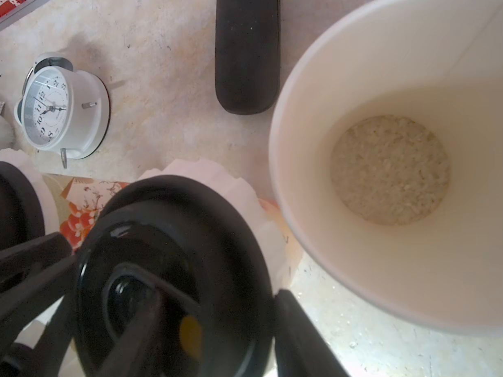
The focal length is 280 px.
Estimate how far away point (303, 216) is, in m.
0.10
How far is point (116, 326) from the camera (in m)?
0.10
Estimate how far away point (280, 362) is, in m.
0.09
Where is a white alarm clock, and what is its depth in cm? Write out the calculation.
Location: (63, 110)
Edge pixels: (24, 88), (104, 136)
Size in the image = √((104 - 24)² + (136 - 88)²) = 93 px
Actual size ≈ 12.8 cm
Distance from the camera = focal length × actual size / size in the image = 280 × 12.8 / 93 = 38.5 cm
